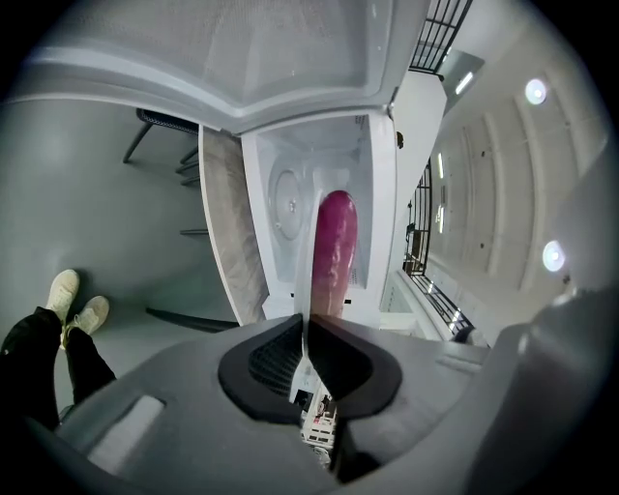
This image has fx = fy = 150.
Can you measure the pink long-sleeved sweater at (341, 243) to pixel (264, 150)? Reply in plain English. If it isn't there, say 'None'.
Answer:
None
which is nearer, the eggplant or pixel (177, 212)
Reply in plain English. If it isn't there, say 'None'.
Answer:
In the depth comparison of the eggplant and pixel (177, 212), the closer one is the eggplant.
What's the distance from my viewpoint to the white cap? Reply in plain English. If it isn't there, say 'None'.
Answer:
None
